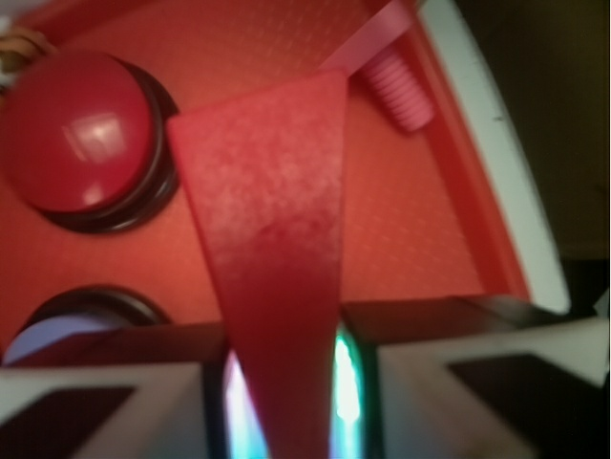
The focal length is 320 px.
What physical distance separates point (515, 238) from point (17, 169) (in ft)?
0.855

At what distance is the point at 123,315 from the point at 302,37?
0.554ft

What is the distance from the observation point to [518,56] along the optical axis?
0.612ft

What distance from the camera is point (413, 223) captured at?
0.174 meters

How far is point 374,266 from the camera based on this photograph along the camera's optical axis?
0.172 metres

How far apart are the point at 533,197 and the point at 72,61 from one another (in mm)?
257

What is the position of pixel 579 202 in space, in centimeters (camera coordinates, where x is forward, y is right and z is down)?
(20.7, 20.7, -2.3)

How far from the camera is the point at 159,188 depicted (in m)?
0.151

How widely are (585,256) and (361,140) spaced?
0.696 feet

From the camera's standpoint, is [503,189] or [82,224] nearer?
[82,224]

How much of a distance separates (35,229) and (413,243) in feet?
0.670

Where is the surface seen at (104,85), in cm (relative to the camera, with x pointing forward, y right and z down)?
(12.9, -7.9, -6.3)

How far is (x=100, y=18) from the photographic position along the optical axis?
157 mm

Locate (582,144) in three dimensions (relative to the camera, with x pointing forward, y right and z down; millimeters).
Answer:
(185, 190, -58)

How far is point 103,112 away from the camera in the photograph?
0.128 metres

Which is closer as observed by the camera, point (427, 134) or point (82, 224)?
point (82, 224)

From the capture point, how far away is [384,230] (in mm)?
172

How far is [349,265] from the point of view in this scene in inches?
6.74

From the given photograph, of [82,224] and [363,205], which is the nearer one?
[82,224]

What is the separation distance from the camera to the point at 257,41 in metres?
0.166

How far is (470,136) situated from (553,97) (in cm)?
8.8
